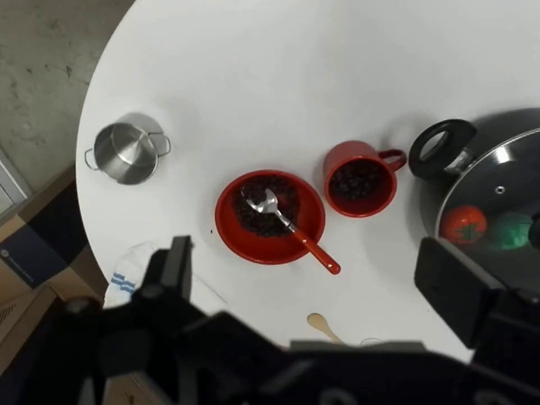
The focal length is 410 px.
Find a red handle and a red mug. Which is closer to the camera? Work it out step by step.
Red handle: at (320, 255), depth ≈ 60.3 cm
Red mug: at (352, 151), depth ≈ 54.2 cm
Comparison: 54.2 < 60.3
Closer to the camera: red mug
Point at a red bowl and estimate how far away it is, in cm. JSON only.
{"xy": [265, 251], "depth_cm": 66.3}
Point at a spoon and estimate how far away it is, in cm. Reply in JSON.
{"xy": [265, 207], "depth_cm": 64.9}
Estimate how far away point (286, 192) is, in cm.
63.8
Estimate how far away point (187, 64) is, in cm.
58.2
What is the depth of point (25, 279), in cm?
101.6
